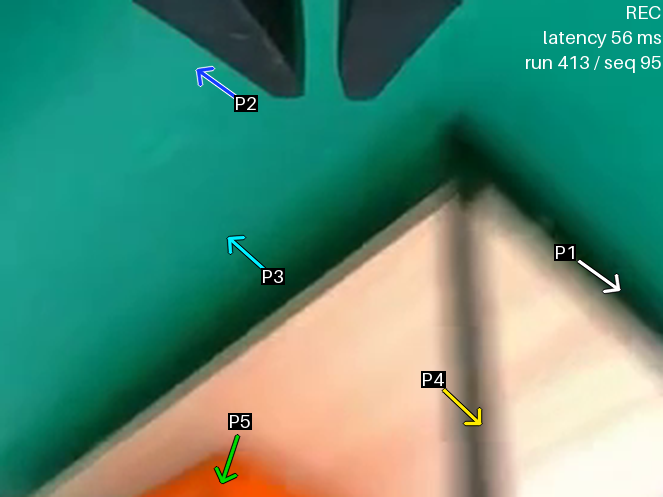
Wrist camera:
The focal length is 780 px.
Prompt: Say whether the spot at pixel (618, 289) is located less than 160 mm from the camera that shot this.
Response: nope

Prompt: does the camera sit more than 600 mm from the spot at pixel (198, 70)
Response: nope

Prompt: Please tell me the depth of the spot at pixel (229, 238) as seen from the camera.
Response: 352 mm

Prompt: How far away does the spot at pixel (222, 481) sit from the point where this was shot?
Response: 343 mm

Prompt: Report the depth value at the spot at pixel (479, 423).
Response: 184 mm

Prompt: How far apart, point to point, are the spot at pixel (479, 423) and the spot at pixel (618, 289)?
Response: 190 mm

